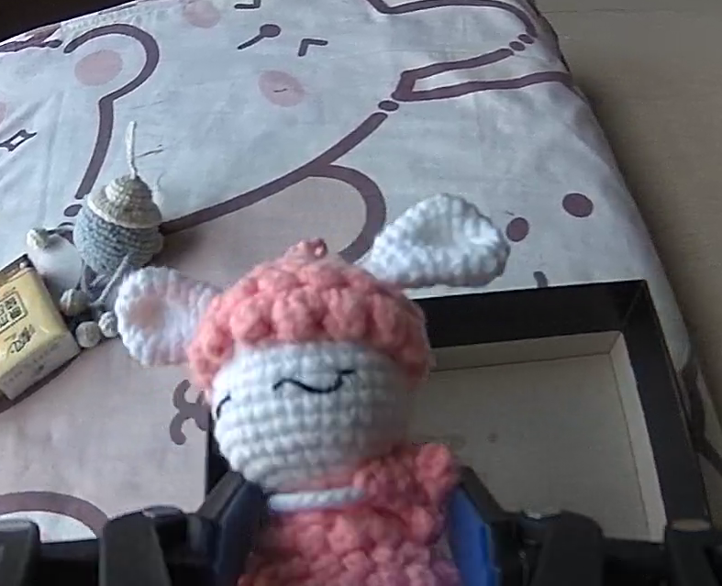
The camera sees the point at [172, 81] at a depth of 0.52 m.
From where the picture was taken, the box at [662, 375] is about 0.28 m away.
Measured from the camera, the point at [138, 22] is 0.56 m away.
